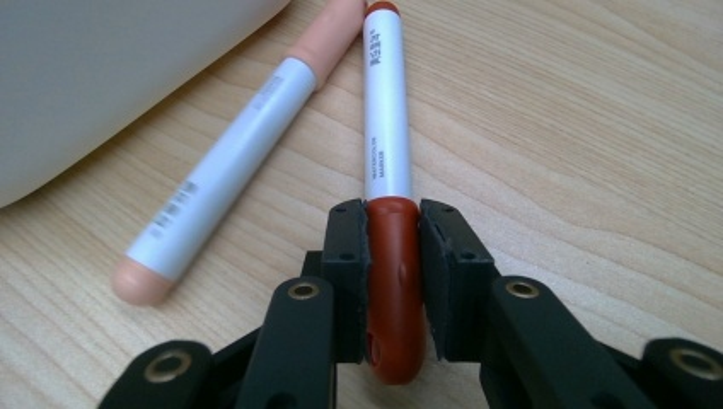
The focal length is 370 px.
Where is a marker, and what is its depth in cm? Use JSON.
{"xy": [164, 249], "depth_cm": 10.1}
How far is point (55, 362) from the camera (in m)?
0.098
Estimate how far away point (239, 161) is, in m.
0.111
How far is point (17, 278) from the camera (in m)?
0.107
